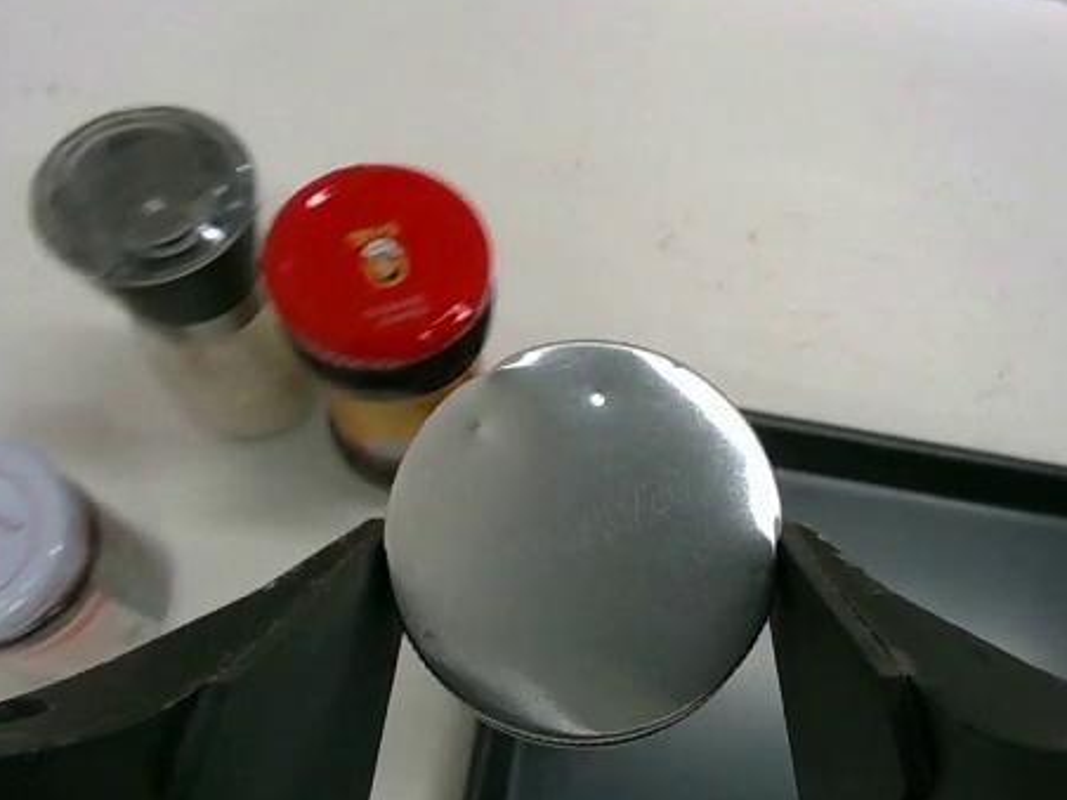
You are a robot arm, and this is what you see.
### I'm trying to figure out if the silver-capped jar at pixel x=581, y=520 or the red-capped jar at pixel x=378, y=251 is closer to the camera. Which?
The silver-capped jar

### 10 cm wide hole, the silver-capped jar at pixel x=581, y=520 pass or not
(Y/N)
Y

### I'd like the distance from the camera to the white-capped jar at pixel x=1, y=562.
25.9 cm

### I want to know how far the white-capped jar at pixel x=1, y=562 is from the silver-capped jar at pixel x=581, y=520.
21.4 cm

